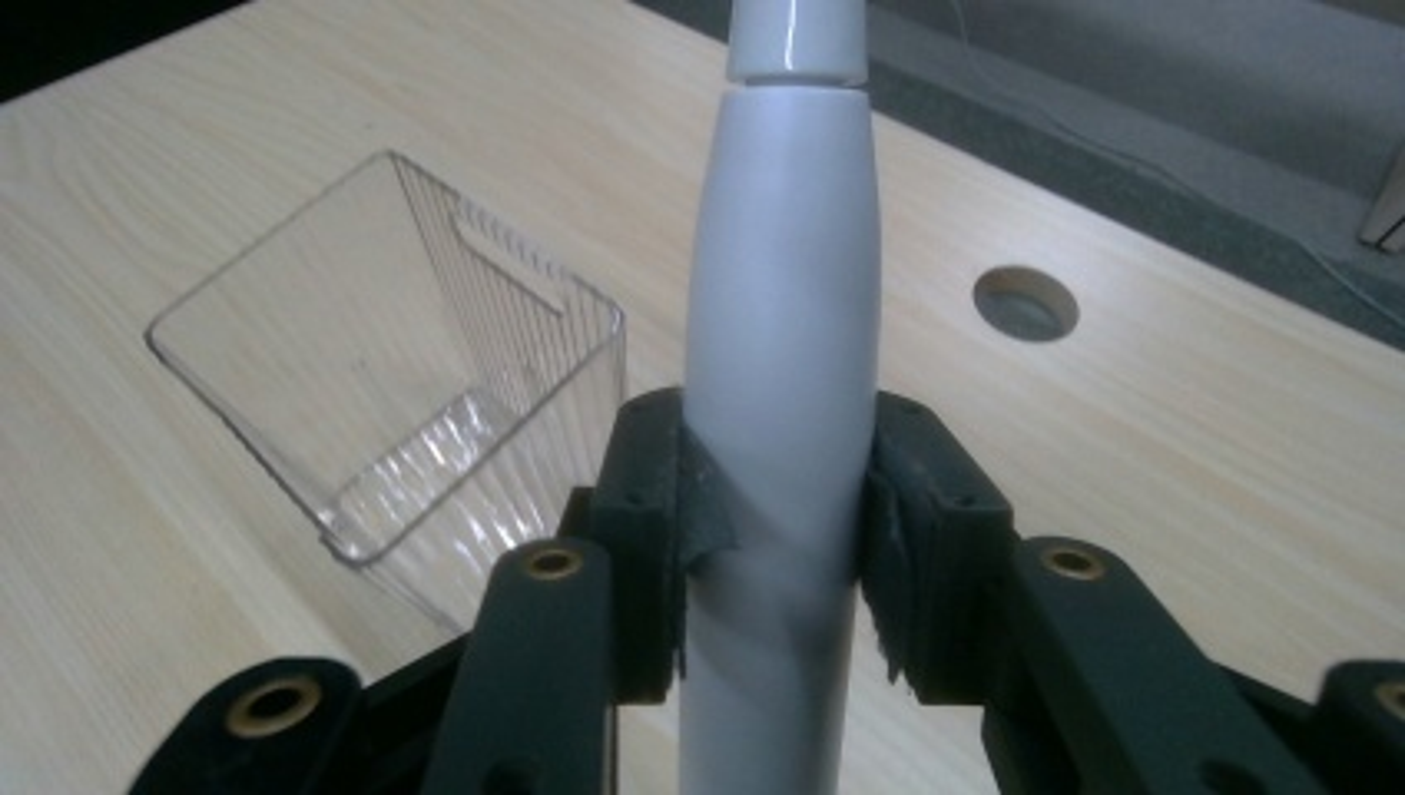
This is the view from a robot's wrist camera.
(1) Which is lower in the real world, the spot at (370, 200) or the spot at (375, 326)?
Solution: the spot at (375, 326)
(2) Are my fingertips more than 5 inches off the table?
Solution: yes
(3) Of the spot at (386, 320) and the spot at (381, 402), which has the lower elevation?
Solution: the spot at (381, 402)
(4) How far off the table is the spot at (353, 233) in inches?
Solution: about 3.9 inches
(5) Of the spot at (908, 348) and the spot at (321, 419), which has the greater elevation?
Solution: the spot at (321, 419)
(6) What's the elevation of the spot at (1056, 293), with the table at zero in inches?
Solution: about 0.0 inches
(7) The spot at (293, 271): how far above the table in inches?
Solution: about 3.8 inches
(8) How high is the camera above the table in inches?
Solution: about 10.2 inches
